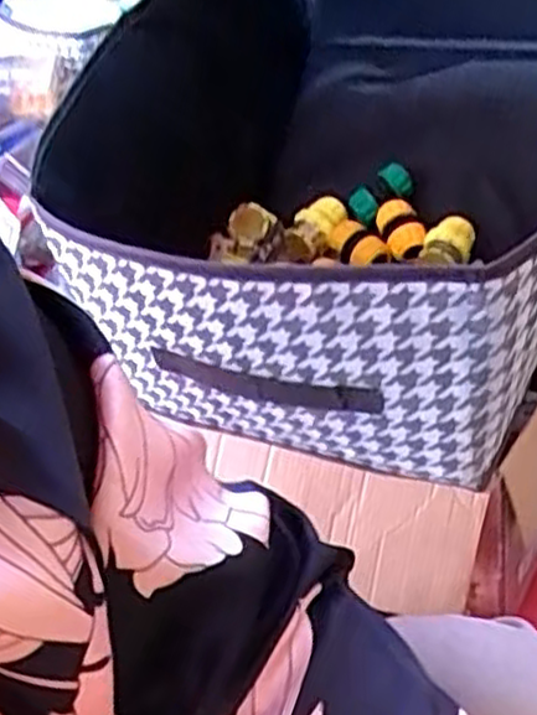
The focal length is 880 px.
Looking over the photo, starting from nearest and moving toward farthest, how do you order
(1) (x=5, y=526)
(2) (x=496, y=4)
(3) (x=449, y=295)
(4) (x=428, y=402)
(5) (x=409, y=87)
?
(1) (x=5, y=526)
(3) (x=449, y=295)
(4) (x=428, y=402)
(2) (x=496, y=4)
(5) (x=409, y=87)

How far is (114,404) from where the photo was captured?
25.6cm

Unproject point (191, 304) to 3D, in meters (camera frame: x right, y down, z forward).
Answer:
(-0.043, -0.029, 0.504)

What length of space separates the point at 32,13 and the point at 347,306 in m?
1.603

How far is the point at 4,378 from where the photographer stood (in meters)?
0.205

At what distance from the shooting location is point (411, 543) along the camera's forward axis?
58.2 cm

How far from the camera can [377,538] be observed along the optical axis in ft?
1.938

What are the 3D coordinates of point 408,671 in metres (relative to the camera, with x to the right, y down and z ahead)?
(0.051, 0.115, 0.309)

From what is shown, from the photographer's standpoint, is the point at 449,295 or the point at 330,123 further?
the point at 330,123

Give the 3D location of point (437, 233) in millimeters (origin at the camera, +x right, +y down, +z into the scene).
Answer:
(131, -95, 683)

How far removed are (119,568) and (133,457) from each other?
0.031 m

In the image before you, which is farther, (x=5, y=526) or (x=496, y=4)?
(x=496, y=4)

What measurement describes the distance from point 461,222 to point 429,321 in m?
0.249

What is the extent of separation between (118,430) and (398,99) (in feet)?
2.046

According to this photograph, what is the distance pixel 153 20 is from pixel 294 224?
19.8cm

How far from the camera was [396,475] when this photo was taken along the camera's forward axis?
0.572 m

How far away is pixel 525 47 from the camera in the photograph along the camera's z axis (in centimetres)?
74.8

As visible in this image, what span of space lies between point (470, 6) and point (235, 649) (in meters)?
0.615

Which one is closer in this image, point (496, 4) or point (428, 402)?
point (428, 402)

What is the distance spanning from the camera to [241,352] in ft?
1.705

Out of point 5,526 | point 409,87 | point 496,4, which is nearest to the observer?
point 5,526

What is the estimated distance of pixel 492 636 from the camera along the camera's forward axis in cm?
36.8

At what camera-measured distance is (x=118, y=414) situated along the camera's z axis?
0.255m
